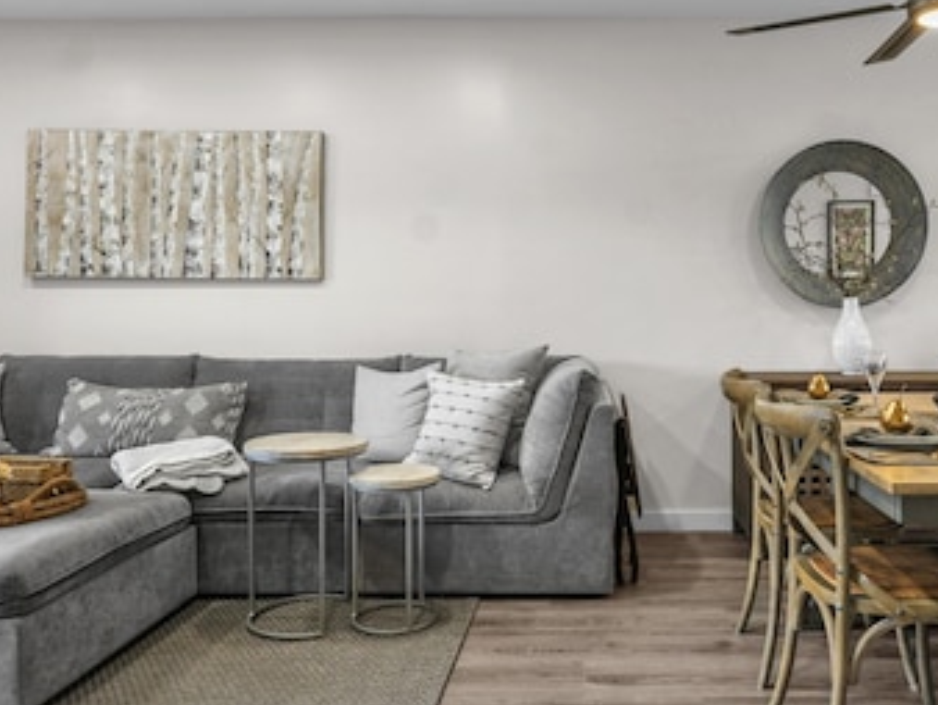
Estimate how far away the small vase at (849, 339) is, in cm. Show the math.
Edges: (852, 296), (852, 374)
True size ~ 33.4 cm
Size in pixels = 374 - 296 = 78 px
Focal length ~ 910 px
Distance from the camera = focal length * true size / size in pixels = 910 * 33.4 / 78 = 389.7 cm
